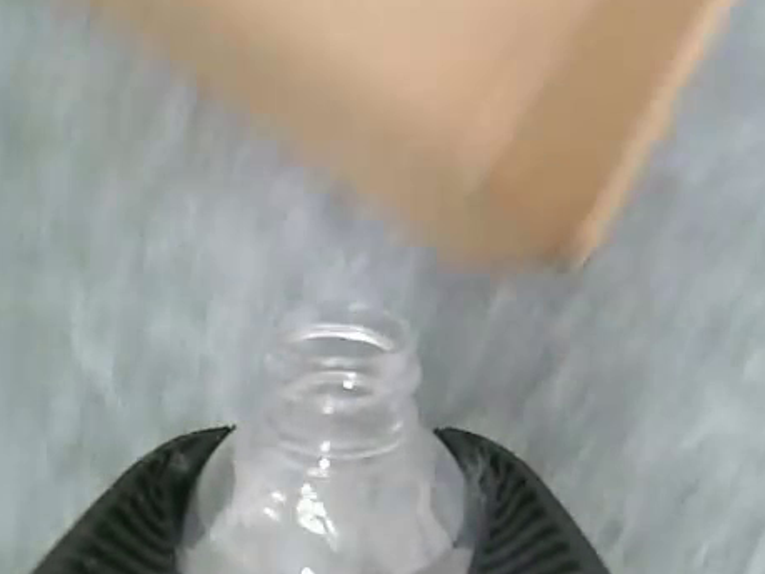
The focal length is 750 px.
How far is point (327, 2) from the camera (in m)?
0.194
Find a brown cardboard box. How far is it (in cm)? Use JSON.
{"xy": [484, 75], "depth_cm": 21.0}
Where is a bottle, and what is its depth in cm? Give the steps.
Position in the image: (325, 556)
Opposite edges: (187, 516), (469, 516)
Size in pixels = 469 - 187 = 282 px
Physical size ≈ 4.1 cm
Depth = focal length · physical size / size in pixels = 750 · 4.1 / 282 = 10.9 cm
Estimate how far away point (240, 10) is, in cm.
18.8
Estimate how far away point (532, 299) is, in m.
0.208
